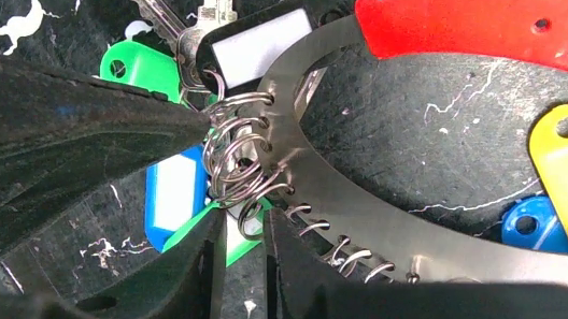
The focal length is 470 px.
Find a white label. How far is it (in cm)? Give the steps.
Location: (247, 51)
Edge pixels: (221, 67), (311, 29)
Apparent span = sqrt((311 - 221)**2 + (67 - 29)**2) = 98 px
True span ~ 2.9 cm
Depth = focal length * true span / apparent span = 470 * 2.9 / 98 = 13.9 cm
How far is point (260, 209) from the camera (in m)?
0.15
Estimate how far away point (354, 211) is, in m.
0.14
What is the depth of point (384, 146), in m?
0.14
